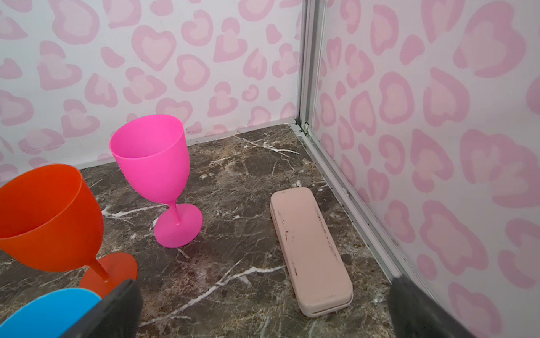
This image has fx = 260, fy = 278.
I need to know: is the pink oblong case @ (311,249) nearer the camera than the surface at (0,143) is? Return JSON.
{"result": true}
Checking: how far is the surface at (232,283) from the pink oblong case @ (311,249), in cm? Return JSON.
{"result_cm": 11.2}
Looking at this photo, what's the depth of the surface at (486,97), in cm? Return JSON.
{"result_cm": 26.2}
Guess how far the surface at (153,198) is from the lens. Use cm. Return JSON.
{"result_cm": 32.1}
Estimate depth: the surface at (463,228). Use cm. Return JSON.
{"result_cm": 32.4}
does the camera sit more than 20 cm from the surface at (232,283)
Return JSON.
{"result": true}
